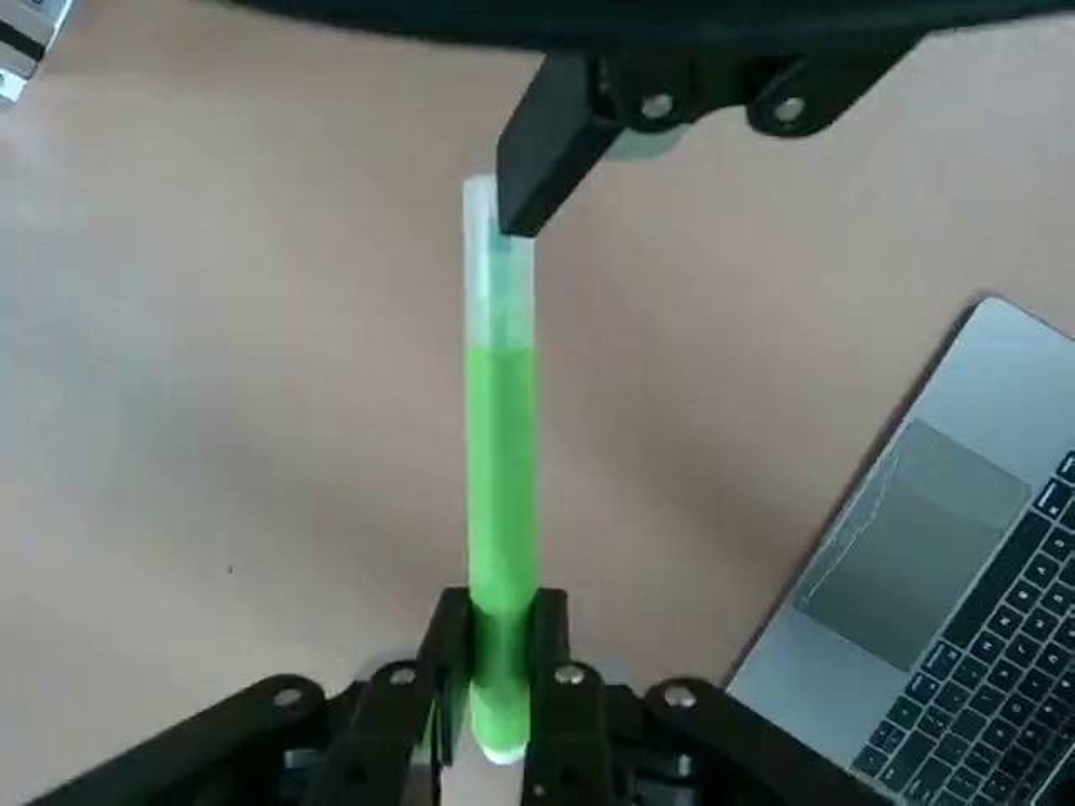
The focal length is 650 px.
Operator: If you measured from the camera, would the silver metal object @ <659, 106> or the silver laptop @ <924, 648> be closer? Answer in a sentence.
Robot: It looks like the silver metal object is nearer.
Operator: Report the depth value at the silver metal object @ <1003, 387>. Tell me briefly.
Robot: Depth: 38.0 centimetres.
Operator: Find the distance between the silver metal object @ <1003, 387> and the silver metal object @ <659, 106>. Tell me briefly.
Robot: approx 39.5 centimetres
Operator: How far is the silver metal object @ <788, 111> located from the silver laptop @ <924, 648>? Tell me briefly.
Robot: Just about 41.7 centimetres.
